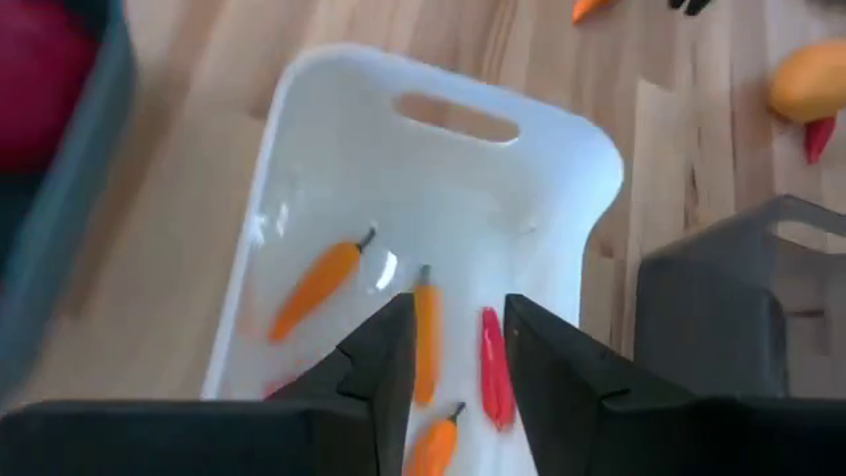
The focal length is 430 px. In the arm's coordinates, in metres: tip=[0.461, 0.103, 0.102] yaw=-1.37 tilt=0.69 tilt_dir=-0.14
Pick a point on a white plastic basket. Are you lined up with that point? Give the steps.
White plastic basket: at (483, 209)
Going straight down, the gripper lands at: (388, 343)
Offset right in the picture ≈ 0.048 m
Offset up in the picture ≈ 0.070 m
Picture right, in the arm's axes = (cos(yaw), sin(yaw)) = (cos(-1.37), sin(-1.37)) = (0.199, -0.980)
Picture up, in the arm's axes = (-sin(yaw), cos(yaw)) = (0.980, 0.199)
Move = offset right × picture right + offset up × picture up = 0.048 × (0.199, -0.980) + 0.070 × (0.980, 0.199) = (0.078, -0.033) m
New position = tip + move = (0.461, 0.103) + (0.078, -0.033) = (0.539, 0.070) m
Length of the move = √(0.078² + (-0.033)²) = 0.085 m
Lined up (within 0.02 m)? 0.085 ≥ 0.02, so no
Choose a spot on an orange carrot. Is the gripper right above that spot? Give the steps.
Orange carrot: at (336, 263)
Going straight down, the gripper lands at: (388, 343)
Offset right in the picture ≈ -0.028 m
Offset up in the picture ≈ 0.035 m
Picture right, in the arm's axes = (cos(yaw), sin(yaw)) = (cos(-1.37), sin(-1.37)) = (0.199, -0.980)
Picture up, in the arm's axes = (-sin(yaw), cos(yaw)) = (0.980, 0.199)
Move = offset right × picture right + offset up × picture up = -0.028 × (0.199, -0.980) + 0.035 × (0.980, 0.199) = (0.029, 0.034) m
New position = tip + move = (0.461, 0.103) + (0.029, 0.034) = (0.490, 0.137) m
Length of the move = √(0.029² + 0.034²) = 0.045 m
Lined up (within 0.02 m)? 0.045 ≥ 0.02, so no
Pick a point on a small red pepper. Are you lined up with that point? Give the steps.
Small red pepper: at (497, 394)
Going straight down, the gripper lands at: (388, 343)
Offset right in the picture ≈ 0.053 m
Offset up in the picture ≈ -0.024 m
Picture right, in the arm's axes = (cos(yaw), sin(yaw)) = (cos(-1.37), sin(-1.37)) = (0.199, -0.980)
Picture up, in the arm's axes = (-sin(yaw), cos(yaw)) = (0.980, 0.199)
Move = offset right × picture right + offset up × picture up = 0.053 × (0.199, -0.980) + (-0.024) × (0.980, 0.199) = (-0.013, -0.057) m
New position = tip + move = (0.461, 0.103) + (-0.013, -0.057) = (0.448, 0.046) m
Length of the move = √((-0.013)² + (-0.057)²) = 0.058 m
Lined up (within 0.02 m)? 0.058 ≥ 0.02, so no
